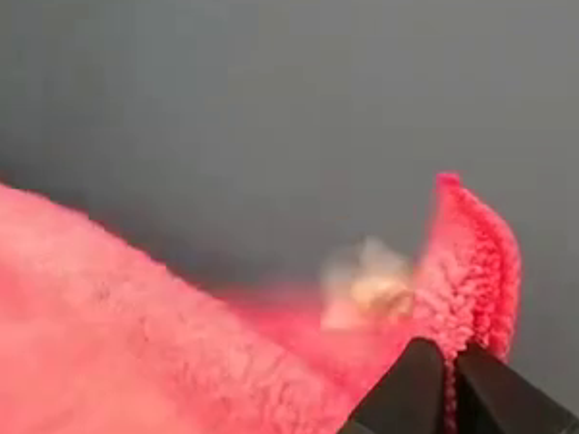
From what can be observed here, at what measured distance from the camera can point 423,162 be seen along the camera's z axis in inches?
7.78

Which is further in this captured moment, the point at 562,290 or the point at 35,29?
the point at 35,29

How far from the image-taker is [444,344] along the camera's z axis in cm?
10.6

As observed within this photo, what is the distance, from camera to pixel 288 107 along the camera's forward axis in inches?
8.51

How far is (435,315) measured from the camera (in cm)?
11.1

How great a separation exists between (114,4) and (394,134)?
11.7 centimetres

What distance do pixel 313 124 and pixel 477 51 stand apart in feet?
0.194

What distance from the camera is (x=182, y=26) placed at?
23.6 cm

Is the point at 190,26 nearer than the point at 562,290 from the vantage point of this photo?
No

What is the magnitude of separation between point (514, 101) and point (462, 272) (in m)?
0.102

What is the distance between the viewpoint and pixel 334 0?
0.730 feet

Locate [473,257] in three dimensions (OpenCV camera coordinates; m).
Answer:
(0.035, 0.008, 0.116)

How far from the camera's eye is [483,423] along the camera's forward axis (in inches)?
2.96

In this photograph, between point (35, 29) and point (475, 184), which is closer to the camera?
point (475, 184)

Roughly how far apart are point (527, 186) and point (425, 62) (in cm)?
5.4

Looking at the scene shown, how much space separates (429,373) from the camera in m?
0.087

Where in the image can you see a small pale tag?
(367, 284)

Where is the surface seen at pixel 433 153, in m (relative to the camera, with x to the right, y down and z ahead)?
(0.046, -0.020, 0.198)
